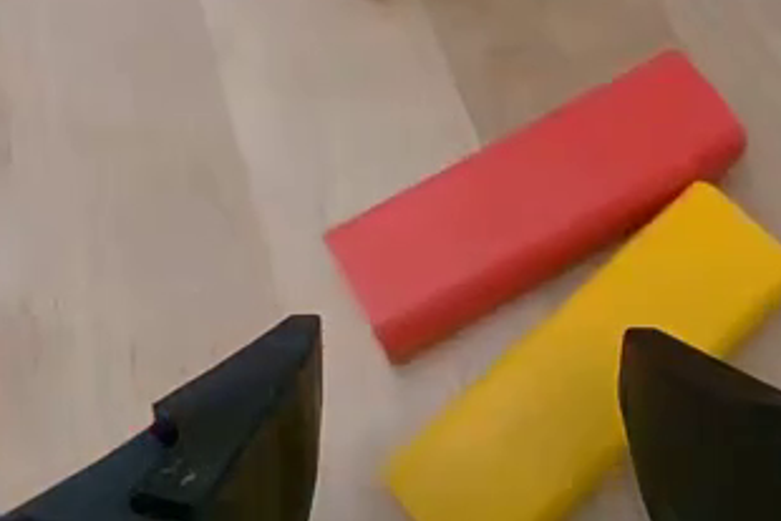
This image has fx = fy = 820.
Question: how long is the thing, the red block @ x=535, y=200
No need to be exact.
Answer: 75 millimeters

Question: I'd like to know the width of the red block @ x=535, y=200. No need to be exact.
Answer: 25 millimeters

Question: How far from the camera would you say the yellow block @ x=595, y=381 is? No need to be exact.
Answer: 128 millimeters

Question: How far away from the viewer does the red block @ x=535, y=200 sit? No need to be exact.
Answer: 142 millimeters

